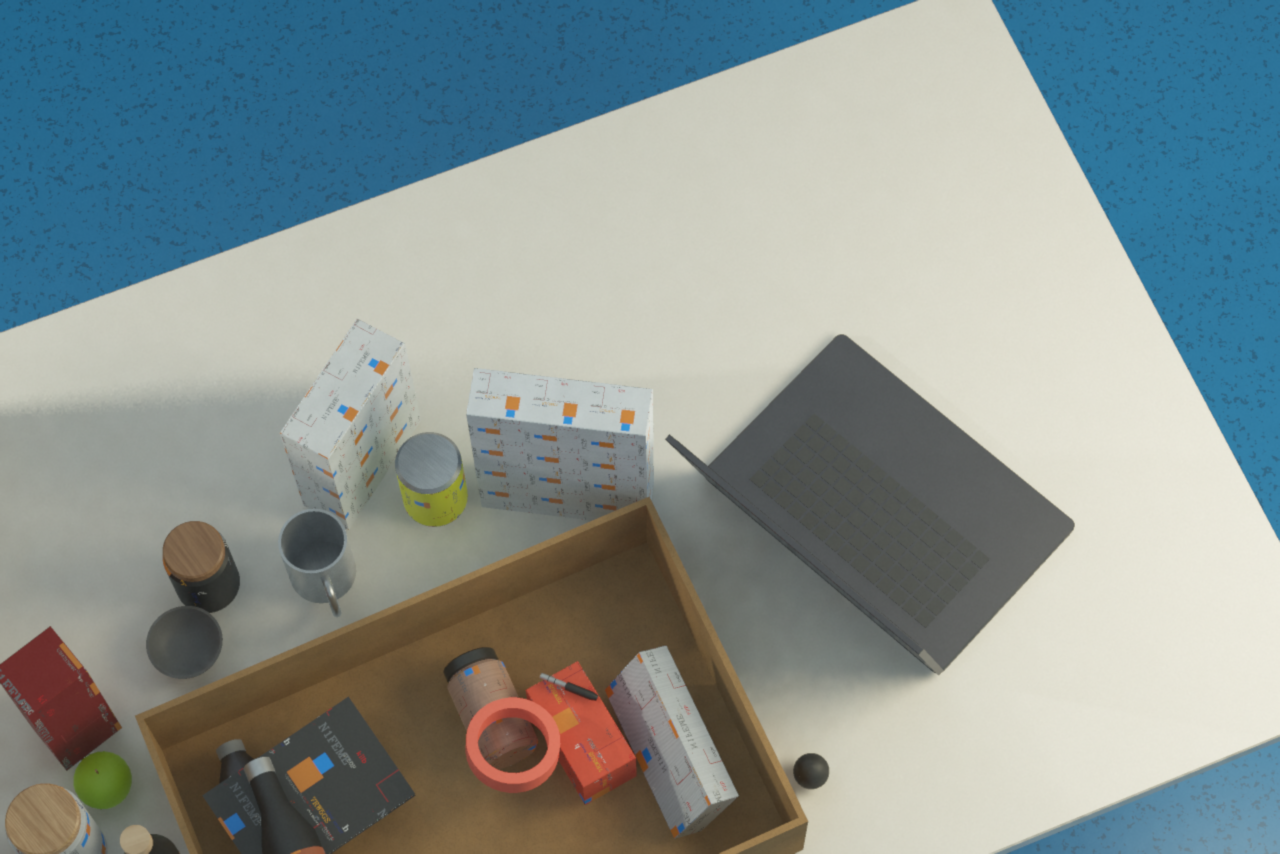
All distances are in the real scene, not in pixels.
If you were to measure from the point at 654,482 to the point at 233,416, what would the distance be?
0.493 m

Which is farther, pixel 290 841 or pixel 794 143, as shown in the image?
pixel 794 143

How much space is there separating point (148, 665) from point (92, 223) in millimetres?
1080

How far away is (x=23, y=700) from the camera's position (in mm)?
2895

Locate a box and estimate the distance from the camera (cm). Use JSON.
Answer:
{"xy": [560, 444], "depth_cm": 298.6}

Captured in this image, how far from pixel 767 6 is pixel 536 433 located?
4.495ft

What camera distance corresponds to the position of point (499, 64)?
161.91 inches

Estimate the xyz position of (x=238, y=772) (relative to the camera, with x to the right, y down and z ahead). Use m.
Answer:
(-0.428, 0.368, 2.991)

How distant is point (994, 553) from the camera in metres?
3.152

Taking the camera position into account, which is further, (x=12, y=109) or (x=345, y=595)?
(x=12, y=109)

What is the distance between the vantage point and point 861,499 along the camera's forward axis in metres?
3.178

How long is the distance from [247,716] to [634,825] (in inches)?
17.51

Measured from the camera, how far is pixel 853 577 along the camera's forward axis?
314.3 centimetres

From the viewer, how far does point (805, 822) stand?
2.923 m

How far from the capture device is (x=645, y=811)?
3049mm

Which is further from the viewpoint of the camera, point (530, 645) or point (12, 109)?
point (12, 109)

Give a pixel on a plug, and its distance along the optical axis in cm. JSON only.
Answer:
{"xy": [571, 687], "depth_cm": 301.6}

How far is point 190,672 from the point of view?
10.197 ft

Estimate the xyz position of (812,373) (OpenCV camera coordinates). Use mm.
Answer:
(199, -62, 3240)
